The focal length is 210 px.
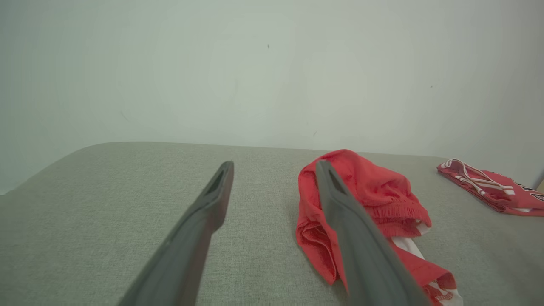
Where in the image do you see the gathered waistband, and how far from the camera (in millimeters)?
(395,211), 235 millimeters

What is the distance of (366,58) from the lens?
0.60 m

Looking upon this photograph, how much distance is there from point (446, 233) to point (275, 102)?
0.50m

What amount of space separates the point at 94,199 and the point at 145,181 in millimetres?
68

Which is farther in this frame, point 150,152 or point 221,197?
point 150,152

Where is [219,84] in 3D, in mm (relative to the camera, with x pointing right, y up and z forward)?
(-149, 220, 580)

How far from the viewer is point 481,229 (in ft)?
1.02

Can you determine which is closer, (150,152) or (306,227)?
(306,227)

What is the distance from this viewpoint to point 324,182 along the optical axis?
0.09 metres

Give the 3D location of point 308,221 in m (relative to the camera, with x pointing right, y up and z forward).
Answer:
(0.042, -0.069, 0.237)

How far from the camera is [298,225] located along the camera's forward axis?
24.2cm

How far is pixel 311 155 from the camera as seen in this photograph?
0.49 meters

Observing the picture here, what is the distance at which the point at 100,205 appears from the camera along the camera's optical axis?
0.27m

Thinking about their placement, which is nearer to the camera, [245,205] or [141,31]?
[245,205]

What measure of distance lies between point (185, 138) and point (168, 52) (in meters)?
0.24

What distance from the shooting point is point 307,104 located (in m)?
0.64

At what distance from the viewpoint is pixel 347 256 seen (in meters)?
0.07

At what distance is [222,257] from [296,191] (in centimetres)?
15.6
